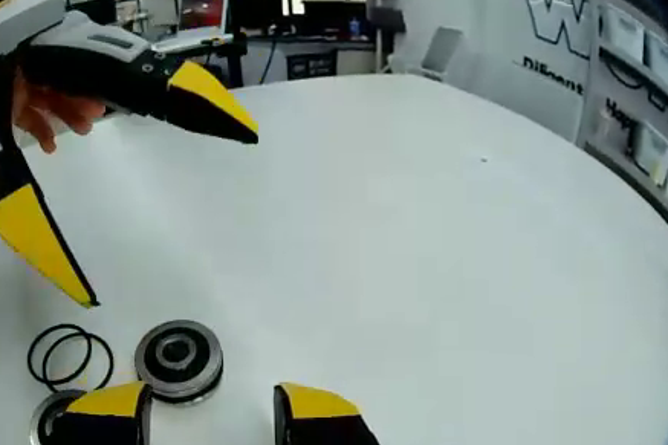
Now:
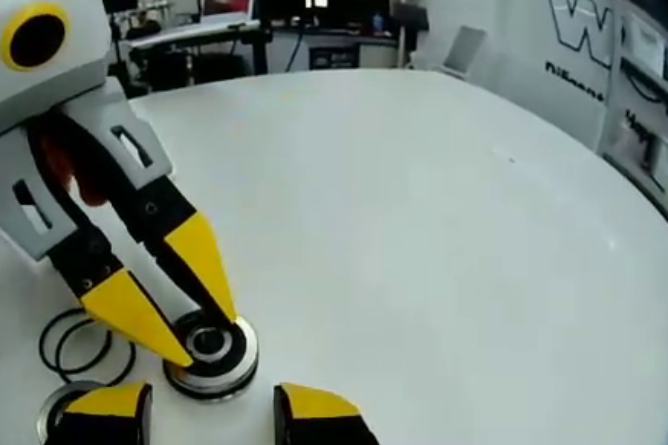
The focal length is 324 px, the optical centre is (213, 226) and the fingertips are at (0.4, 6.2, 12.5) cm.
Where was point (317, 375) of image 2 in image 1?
[309, 375]
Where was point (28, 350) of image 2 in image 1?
[18, 364]
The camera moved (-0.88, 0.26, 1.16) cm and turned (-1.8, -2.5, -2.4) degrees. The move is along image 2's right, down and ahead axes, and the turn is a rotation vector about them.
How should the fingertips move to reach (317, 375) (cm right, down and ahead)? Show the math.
Same point in image 1: (309, 375)
Lens distortion: too large to triangulate
Depth by eye ~ 13.2 cm
Right of the camera ~ 4.8 cm
Down from the camera ~ 6.8 cm
Offset = (right, down, depth) - fingertips = (4.8, 6.8, 13.2) - (0.4, 6.2, 12.5) = (4.4, 0.6, 0.7) cm
Between the fingers? maybe
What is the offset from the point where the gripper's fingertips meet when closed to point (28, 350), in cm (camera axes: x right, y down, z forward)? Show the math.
Same point in image 1: (18, 364)
Lens distortion: too large to triangulate
Depth by eye ~ 15.0 cm
Right of the camera ~ -10.3 cm
Down from the camera ~ 6.9 cm
Offset = (right, down, depth) - fingertips = (-10.3, 6.9, 15.0) - (0.4, 6.2, 12.5) = (-10.7, 0.7, 2.5) cm
Between the fingers? no
